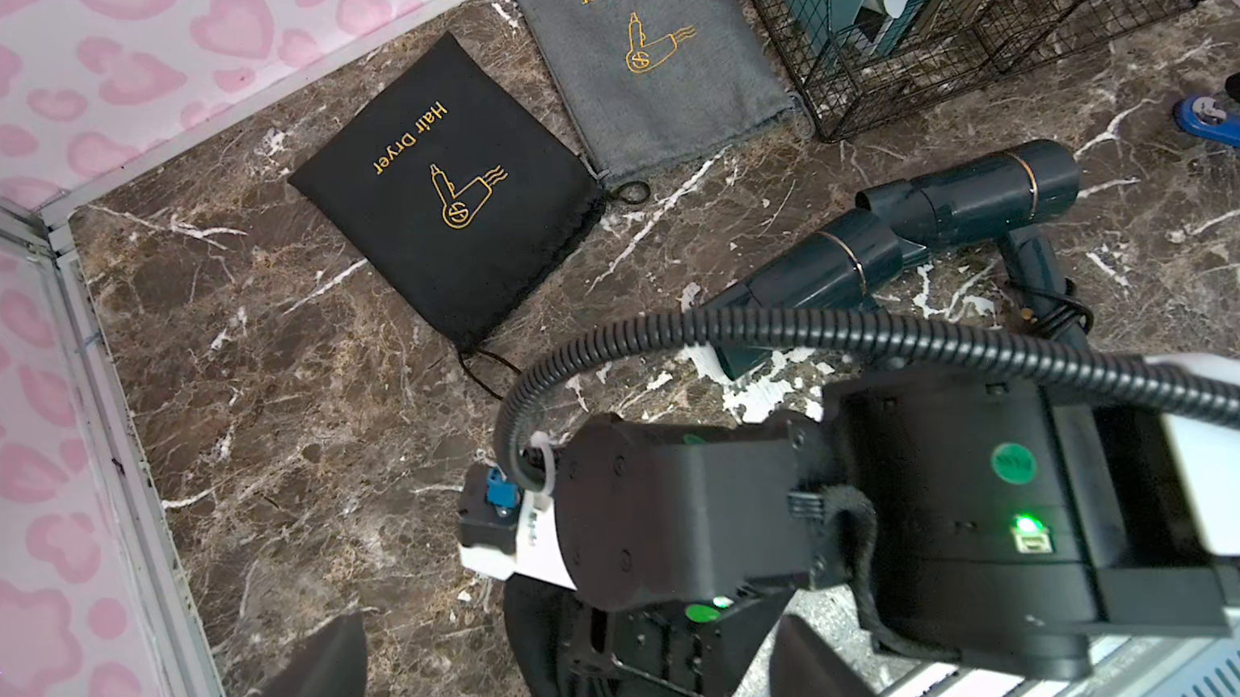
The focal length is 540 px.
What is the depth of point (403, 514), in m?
0.453
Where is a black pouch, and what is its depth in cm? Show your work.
Location: (443, 180)
Edges: (368, 104), (542, 280)
Apparent size = sqrt((542 - 368)^2 + (280 - 104)^2) = 247 px
Real size: about 24.0 cm
Distance from the camera = focal length * real size / apparent size = 540 * 24.0 / 247 = 52.5 cm
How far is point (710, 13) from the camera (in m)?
0.534
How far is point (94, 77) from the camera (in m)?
0.489
